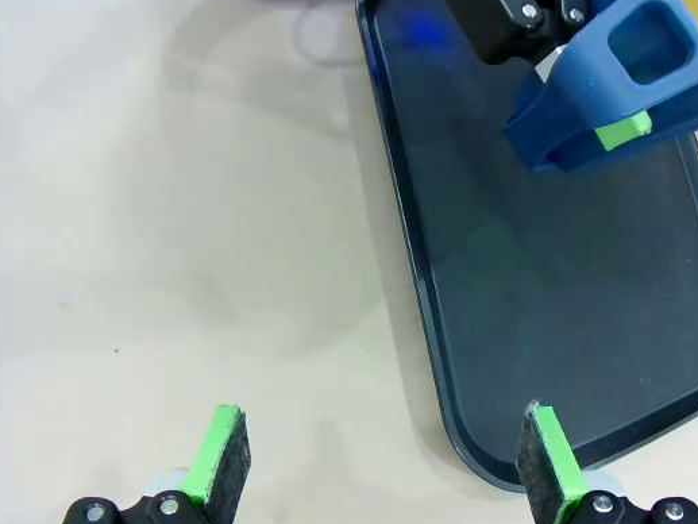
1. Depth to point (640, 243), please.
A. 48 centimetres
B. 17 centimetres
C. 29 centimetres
C.
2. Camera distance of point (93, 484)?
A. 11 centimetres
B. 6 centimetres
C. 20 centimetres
C.
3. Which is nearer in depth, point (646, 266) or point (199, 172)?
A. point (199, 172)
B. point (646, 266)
A.
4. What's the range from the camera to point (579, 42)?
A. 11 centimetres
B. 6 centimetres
A.
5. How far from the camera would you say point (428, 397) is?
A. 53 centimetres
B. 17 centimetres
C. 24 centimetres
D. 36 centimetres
C.
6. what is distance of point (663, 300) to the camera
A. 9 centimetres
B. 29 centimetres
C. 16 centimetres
B.
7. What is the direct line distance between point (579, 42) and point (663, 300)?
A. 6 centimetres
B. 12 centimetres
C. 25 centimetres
C.
